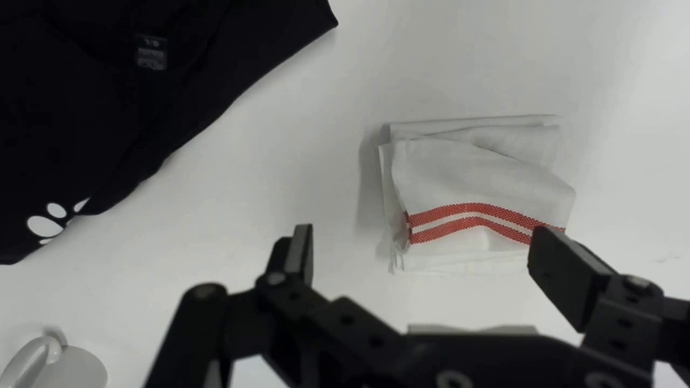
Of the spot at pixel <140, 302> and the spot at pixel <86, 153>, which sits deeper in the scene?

The spot at pixel <140, 302>

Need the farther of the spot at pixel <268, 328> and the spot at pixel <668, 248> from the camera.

The spot at pixel <668, 248>

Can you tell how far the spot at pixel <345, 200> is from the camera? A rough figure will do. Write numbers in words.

Thirty-seven centimetres

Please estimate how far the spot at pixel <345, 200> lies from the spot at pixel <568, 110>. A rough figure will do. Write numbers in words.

Twenty-one centimetres

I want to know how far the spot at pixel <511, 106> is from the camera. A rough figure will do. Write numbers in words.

Thirty-three centimetres

